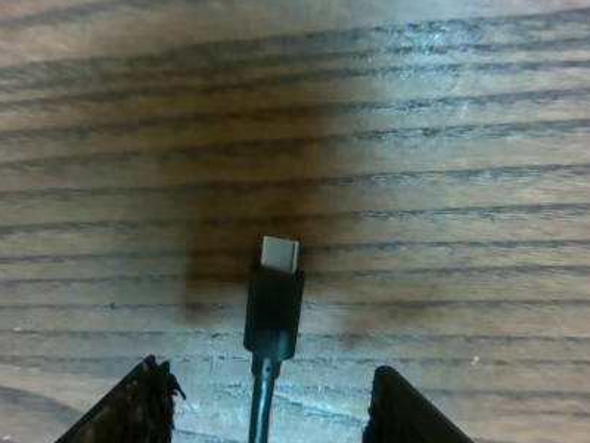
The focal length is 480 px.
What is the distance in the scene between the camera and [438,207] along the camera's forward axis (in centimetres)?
10.6

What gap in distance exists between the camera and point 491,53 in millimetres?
98

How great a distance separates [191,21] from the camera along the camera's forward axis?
9.7 centimetres

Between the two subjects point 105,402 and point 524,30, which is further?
point 524,30

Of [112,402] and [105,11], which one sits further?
[105,11]

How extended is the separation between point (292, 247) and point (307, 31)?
4.5cm

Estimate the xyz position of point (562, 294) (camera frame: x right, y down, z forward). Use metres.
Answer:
(0.060, 0.016, 0.110)

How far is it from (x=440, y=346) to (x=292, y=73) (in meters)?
0.07

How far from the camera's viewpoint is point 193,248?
108 millimetres

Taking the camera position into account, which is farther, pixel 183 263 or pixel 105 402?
pixel 183 263

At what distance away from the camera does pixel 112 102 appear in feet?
0.33

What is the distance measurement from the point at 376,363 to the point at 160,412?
0.174 ft

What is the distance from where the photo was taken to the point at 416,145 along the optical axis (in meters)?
0.10

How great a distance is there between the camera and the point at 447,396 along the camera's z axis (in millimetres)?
116

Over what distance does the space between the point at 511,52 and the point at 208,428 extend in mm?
110

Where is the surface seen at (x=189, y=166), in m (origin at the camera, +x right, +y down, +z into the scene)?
(-0.023, -0.012, 0.104)

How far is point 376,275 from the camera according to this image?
0.11 metres

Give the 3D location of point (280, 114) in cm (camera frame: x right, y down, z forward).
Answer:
(-0.3, -2.3, 10.2)

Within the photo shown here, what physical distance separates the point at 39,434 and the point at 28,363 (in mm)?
20

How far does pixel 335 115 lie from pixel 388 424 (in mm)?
60

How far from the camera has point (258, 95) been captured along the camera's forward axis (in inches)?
3.96
